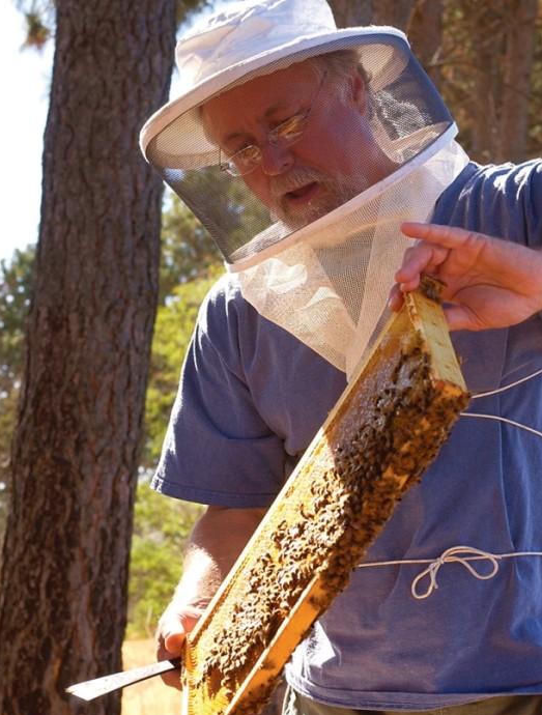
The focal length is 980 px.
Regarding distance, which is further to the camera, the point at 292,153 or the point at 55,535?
the point at 55,535

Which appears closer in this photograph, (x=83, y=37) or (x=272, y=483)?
(x=272, y=483)

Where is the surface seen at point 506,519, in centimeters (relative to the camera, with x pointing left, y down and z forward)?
(-47, 33, 198)

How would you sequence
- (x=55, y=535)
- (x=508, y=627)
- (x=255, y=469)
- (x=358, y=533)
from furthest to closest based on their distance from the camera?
1. (x=55, y=535)
2. (x=255, y=469)
3. (x=508, y=627)
4. (x=358, y=533)

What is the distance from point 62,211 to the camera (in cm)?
457

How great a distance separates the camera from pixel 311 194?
2126 mm

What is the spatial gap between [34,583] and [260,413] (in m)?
2.24

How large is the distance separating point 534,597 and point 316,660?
0.52 metres

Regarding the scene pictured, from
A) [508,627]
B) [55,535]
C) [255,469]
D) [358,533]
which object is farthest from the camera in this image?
[55,535]

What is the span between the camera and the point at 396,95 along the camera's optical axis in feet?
7.13

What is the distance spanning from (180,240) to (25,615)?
53.8 feet

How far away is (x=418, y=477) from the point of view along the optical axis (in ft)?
5.33

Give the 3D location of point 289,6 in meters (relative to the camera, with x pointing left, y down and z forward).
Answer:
(-0.04, -0.78, 2.20)

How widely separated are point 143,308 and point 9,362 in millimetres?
15854

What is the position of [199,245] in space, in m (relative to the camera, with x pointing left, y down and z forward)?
(1.45, -2.27, 19.85)

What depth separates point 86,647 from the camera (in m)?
4.24

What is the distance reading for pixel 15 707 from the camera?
13.6 feet

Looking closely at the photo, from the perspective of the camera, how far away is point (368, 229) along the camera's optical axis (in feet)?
6.78

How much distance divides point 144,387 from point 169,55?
64.6 inches

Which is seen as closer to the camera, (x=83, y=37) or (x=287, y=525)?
(x=287, y=525)

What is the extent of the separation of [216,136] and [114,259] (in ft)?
7.62

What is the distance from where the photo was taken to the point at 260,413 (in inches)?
94.6

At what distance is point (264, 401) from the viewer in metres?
2.36
